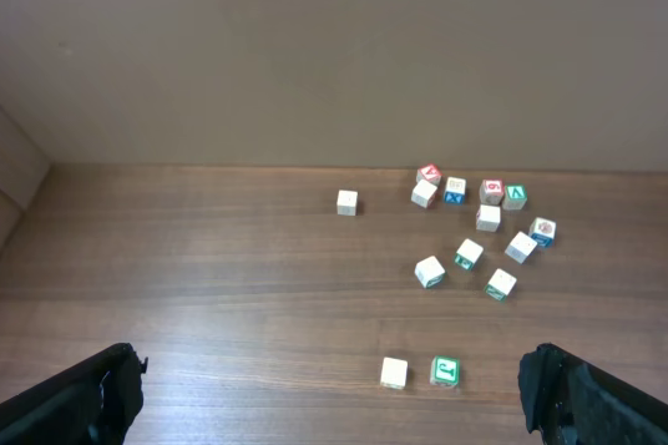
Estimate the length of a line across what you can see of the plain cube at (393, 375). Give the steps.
Physical span: about 3.6 cm
Edges: (391, 388), (396, 359)
Span in pixels = sqrt((396 - 391)^2 + (388 - 359)^2) = 29 px
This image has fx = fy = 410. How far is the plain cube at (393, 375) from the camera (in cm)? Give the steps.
Depth = focal length * physical span / span in pixels = 410 * 3.6 / 29 = 50.9 cm
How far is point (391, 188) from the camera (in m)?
0.710
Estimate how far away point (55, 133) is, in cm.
71.6
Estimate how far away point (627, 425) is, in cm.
6.5
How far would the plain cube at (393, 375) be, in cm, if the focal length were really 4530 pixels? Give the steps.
Depth = focal length * physical span / span in pixels = 4530 * 3.6 / 29 = 562.3 cm
